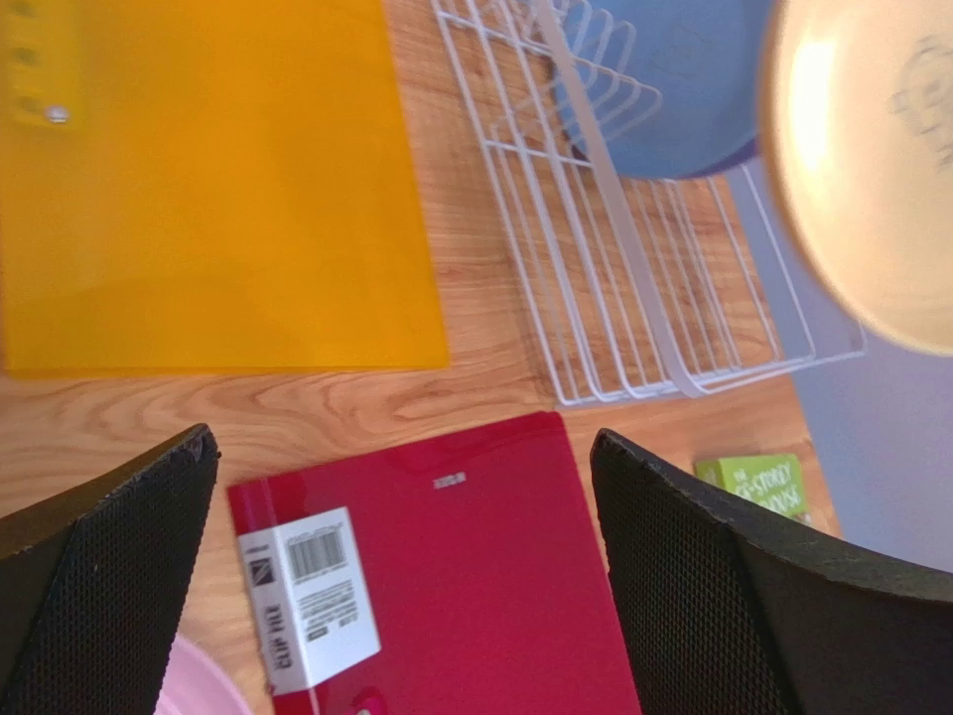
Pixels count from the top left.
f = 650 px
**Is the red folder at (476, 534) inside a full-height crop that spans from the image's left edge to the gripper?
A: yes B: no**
B: no

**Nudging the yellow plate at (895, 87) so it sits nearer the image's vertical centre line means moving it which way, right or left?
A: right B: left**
B: left

